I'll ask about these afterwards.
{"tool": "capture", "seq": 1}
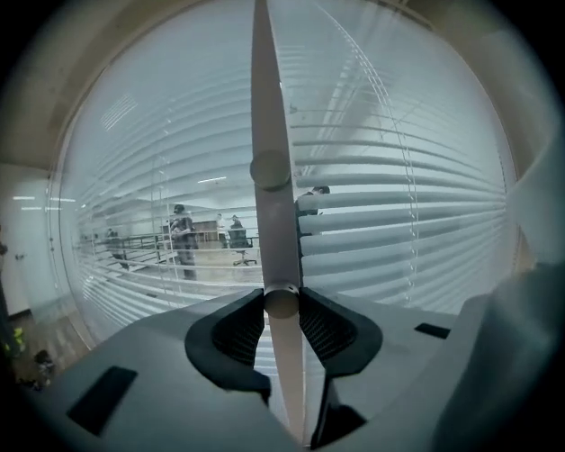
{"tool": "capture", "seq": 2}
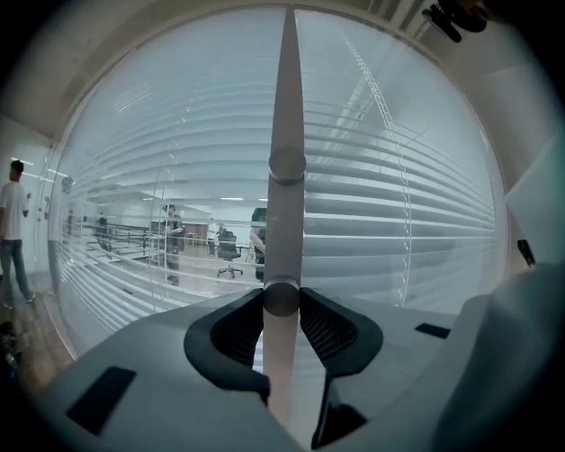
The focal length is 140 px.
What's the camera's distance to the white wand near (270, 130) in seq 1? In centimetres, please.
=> about 9.1cm
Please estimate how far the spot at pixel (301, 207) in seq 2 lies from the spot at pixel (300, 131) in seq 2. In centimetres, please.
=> about 6.1cm
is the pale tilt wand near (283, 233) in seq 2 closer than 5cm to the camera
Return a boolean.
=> false
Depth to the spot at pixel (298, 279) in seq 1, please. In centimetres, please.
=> about 9.6cm
